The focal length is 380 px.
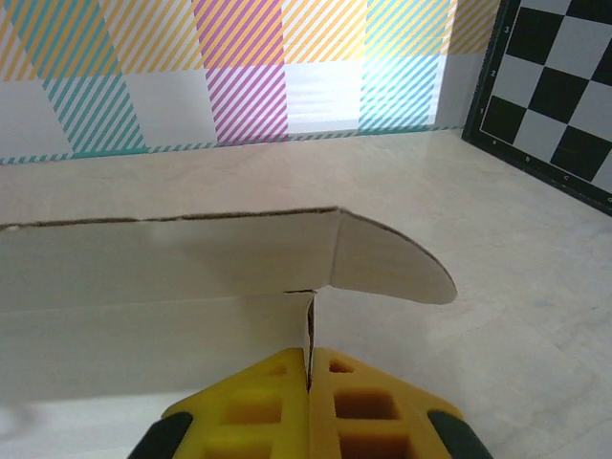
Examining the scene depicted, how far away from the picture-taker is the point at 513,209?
343 mm

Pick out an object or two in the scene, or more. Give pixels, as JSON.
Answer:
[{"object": "long back panel", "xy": [163, 258]}]

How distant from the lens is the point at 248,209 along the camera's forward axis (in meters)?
0.351

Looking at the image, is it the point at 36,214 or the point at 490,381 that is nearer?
the point at 490,381

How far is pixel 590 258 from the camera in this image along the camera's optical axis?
11.69 inches

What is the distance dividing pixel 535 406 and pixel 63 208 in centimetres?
41.0

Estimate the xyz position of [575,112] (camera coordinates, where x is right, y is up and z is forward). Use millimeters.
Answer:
(240, 104, 326)

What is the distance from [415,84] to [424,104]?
0.030m

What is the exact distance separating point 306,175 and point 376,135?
11.7 centimetres

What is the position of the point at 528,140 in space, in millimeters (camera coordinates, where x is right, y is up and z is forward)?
(225, 90, 370)

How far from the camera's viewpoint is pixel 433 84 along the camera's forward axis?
17.49 inches

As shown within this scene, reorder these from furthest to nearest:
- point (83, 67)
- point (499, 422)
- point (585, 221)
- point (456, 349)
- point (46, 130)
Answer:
1. point (46, 130)
2. point (83, 67)
3. point (585, 221)
4. point (456, 349)
5. point (499, 422)

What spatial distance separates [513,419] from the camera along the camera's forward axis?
21.0 cm

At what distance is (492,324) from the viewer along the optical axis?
25.5 centimetres

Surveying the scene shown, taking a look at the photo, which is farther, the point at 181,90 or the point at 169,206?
the point at 181,90

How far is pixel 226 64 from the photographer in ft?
1.331

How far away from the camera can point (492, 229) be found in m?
0.325

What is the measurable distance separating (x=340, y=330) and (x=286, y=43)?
306mm
